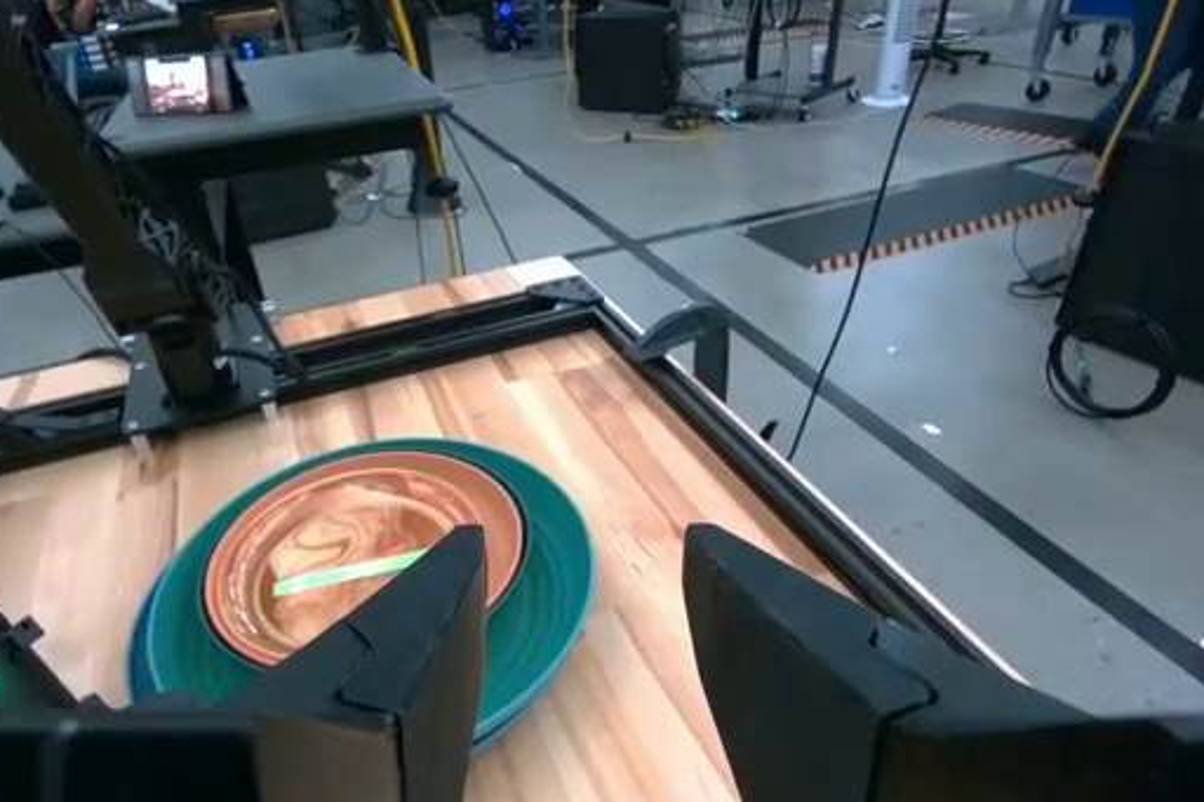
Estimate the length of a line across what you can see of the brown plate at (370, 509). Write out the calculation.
True span ~ 18.6 cm
Edge pixels: (204, 588), (516, 507)
Apparent span = sqrt((516 - 204)**2 + (588 - 507)**2) = 322 px
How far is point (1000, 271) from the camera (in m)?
2.474
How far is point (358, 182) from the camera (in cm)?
366.2
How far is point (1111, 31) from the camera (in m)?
3.848
